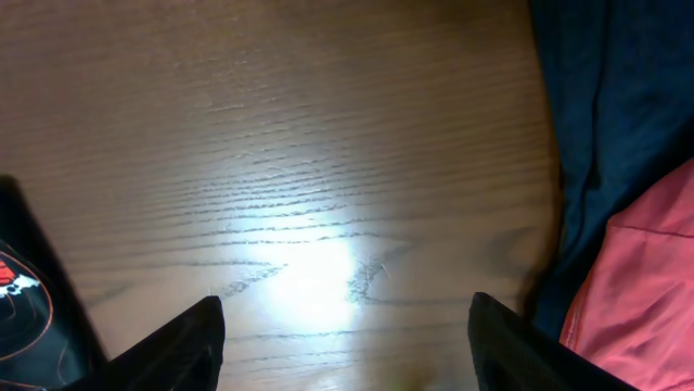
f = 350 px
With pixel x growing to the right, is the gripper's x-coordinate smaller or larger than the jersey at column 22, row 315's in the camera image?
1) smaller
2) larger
2
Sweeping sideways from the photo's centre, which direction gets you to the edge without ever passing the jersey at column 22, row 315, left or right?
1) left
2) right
2
